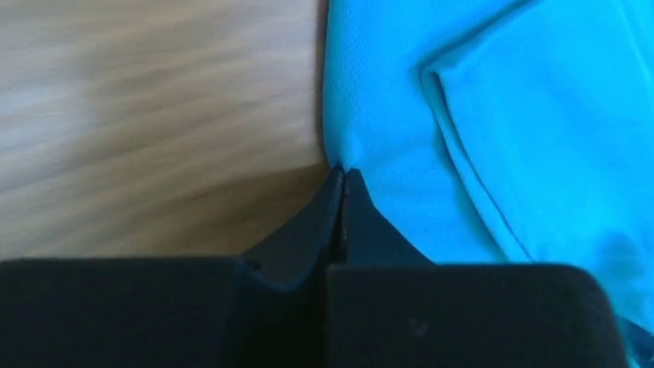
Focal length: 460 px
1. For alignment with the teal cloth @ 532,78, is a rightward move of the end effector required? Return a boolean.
True
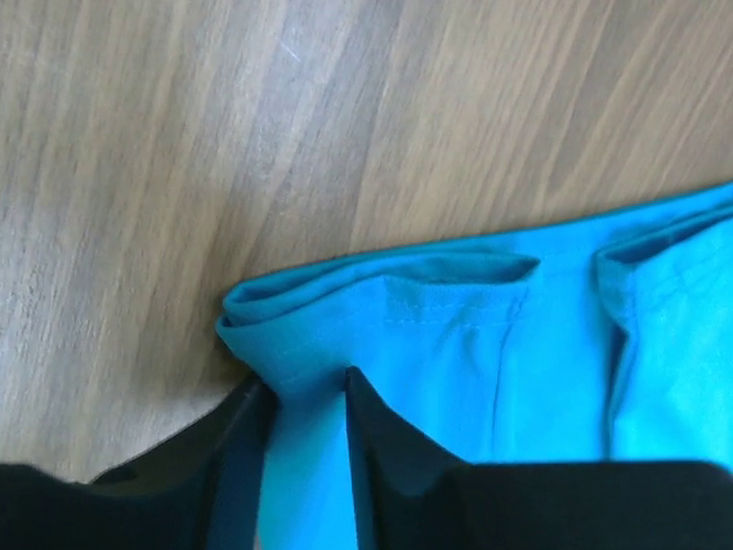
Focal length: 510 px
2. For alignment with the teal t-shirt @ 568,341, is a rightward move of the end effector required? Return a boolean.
True
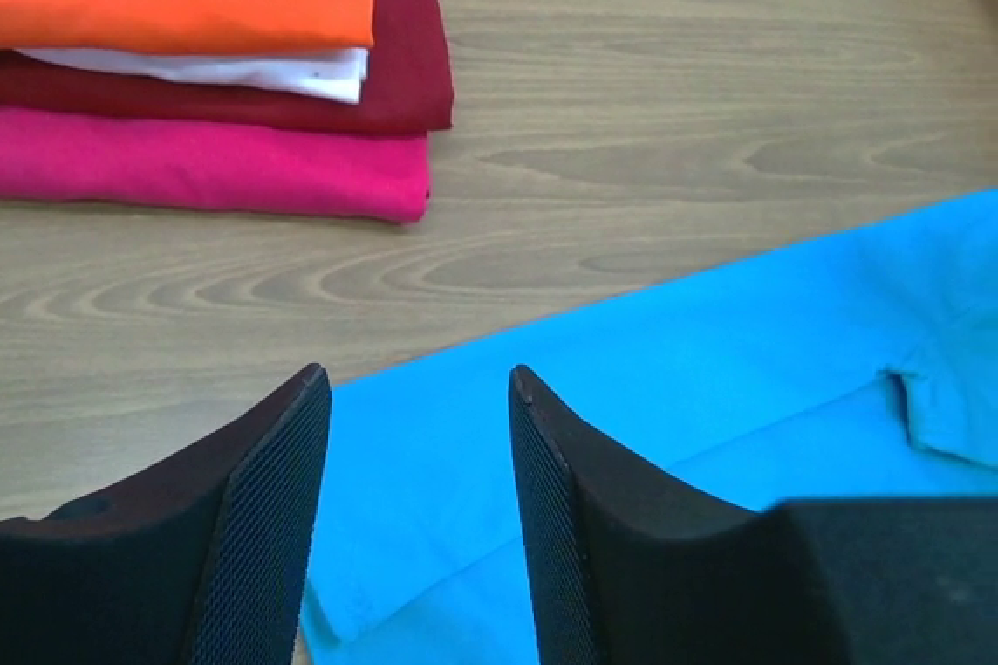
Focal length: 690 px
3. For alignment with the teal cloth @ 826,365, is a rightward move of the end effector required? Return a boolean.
True
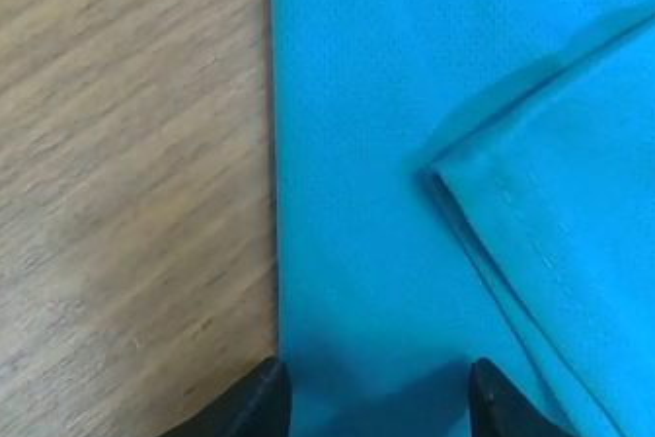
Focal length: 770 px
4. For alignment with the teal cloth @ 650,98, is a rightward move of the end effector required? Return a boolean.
True
